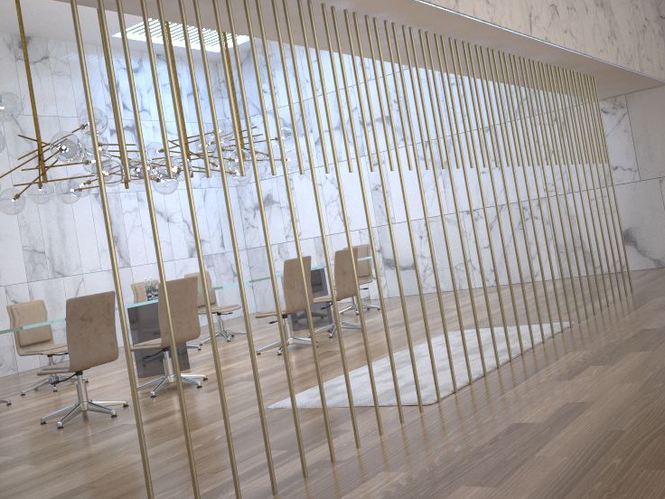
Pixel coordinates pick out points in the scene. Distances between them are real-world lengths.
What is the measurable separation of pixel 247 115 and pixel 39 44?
9652 millimetres

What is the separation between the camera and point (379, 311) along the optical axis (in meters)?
11.8

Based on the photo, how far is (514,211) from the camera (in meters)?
12.6

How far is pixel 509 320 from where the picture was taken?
27.7 ft

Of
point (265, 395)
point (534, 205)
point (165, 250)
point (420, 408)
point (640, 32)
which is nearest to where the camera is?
point (420, 408)

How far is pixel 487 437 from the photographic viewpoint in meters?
4.07

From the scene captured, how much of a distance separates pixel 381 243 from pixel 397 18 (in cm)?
873

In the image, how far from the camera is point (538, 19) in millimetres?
6845

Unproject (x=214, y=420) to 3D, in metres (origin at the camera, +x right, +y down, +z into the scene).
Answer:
(-0.82, 1.19, 5.59)

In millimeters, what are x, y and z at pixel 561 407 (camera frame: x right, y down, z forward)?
(1246, 858, 4462)

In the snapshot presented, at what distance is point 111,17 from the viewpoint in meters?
11.9

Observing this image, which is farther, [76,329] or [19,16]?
[19,16]

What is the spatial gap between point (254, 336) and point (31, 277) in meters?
3.48

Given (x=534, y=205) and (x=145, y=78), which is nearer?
(x=534, y=205)

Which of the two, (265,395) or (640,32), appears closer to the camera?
(265,395)

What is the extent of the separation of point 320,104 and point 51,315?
7.83m

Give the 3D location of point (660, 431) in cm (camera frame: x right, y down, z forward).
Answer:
(149, 82, 373)

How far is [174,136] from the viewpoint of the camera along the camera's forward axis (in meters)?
14.4

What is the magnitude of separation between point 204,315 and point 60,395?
6.30 metres

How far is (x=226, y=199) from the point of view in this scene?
3.65 metres

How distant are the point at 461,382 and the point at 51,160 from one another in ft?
28.6

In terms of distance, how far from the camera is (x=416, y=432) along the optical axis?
4.40m

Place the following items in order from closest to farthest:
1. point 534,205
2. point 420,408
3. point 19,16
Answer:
1. point 420,408
2. point 19,16
3. point 534,205
